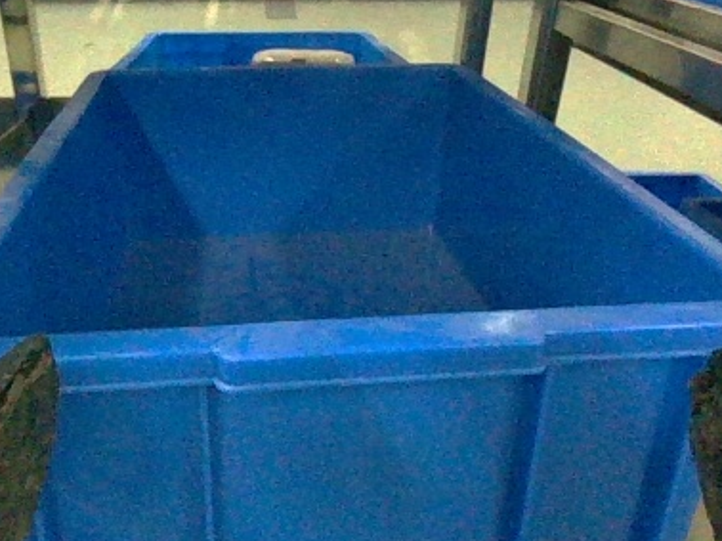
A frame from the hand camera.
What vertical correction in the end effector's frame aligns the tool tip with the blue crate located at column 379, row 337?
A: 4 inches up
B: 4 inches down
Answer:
B
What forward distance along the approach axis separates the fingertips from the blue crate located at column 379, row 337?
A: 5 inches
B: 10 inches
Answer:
A
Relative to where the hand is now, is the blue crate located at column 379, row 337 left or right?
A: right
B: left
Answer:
A
